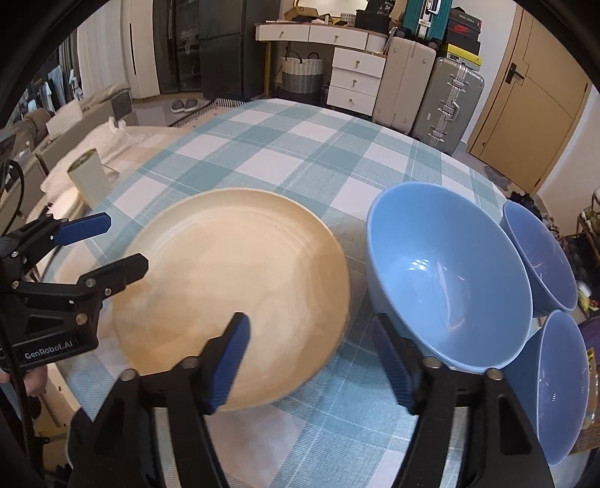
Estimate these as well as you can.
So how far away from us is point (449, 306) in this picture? 21.4 cm
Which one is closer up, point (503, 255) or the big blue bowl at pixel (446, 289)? Point (503, 255)
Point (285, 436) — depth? 14.7 cm
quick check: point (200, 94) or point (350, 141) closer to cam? Point (350, 141)
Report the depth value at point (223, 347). 8.1 cm
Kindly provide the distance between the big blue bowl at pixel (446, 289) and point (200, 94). 281.0 cm
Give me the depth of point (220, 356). 7.7 cm
